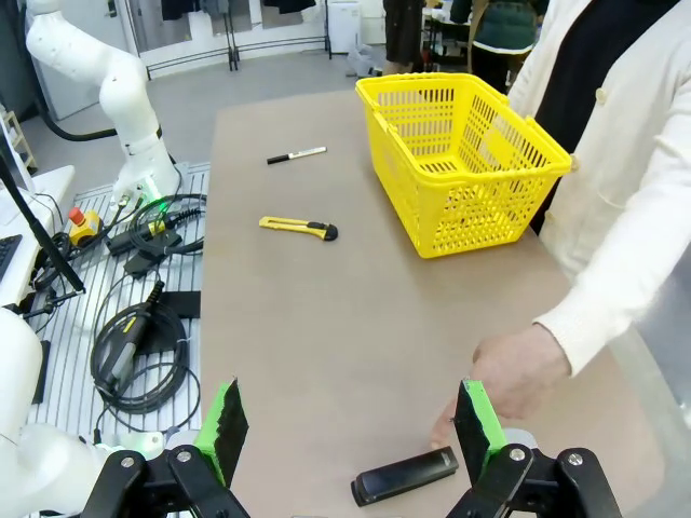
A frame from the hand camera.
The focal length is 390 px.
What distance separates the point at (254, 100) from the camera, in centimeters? Looks like 304.4 centimeters.
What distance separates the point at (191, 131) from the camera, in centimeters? Looks like 277.0 centimeters.
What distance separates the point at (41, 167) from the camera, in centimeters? Looks like 268.4 centimeters.
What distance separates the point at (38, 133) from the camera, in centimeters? Looks like 323.1 centimeters.
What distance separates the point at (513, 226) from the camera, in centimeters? Looks like 58.9 centimeters.
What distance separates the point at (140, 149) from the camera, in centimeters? Looks like 85.2 centimeters.
